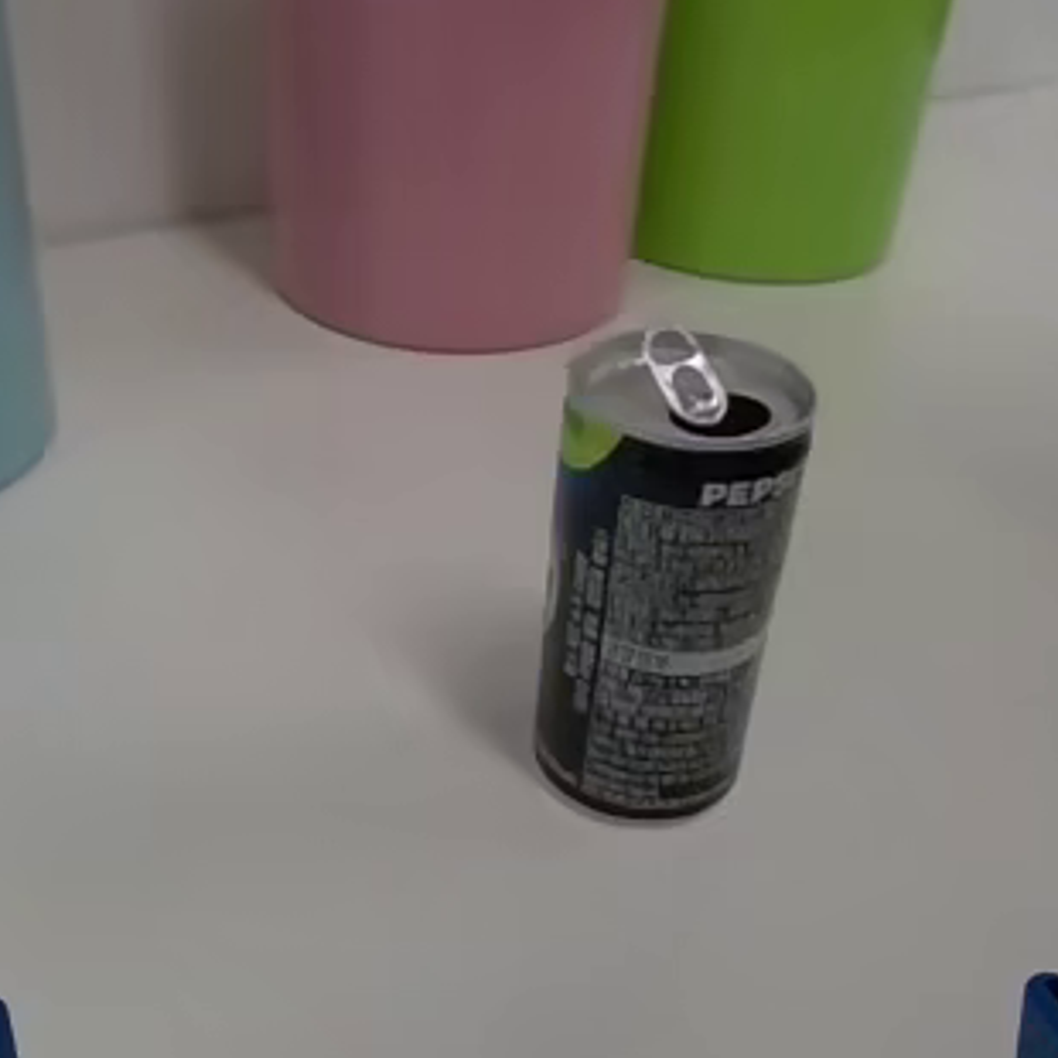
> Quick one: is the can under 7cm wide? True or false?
true
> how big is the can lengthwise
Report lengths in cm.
11.3cm
